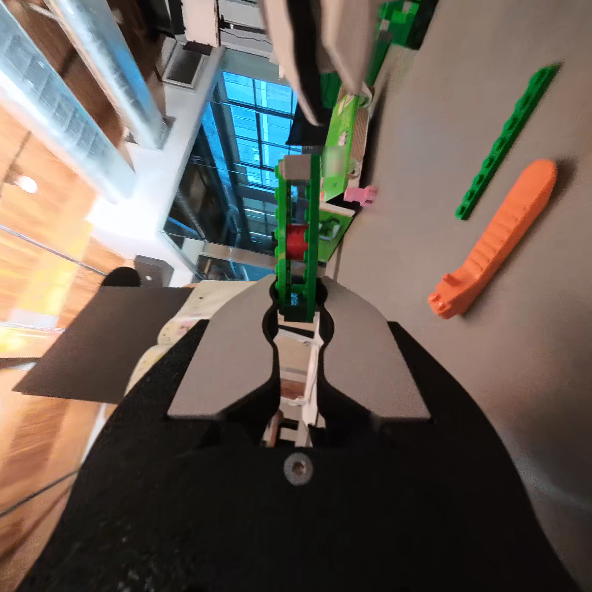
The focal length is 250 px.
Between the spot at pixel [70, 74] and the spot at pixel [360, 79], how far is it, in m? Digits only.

3.978

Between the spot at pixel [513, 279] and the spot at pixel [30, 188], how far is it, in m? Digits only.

3.308

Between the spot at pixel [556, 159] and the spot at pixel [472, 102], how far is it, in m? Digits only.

0.096

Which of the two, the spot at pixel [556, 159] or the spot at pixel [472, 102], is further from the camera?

spot at pixel [472, 102]

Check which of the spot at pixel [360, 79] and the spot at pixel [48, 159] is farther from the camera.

spot at pixel [48, 159]

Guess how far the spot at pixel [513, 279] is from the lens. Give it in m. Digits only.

0.101

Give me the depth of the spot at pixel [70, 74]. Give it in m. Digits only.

2.524

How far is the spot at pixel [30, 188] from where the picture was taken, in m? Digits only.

2.167

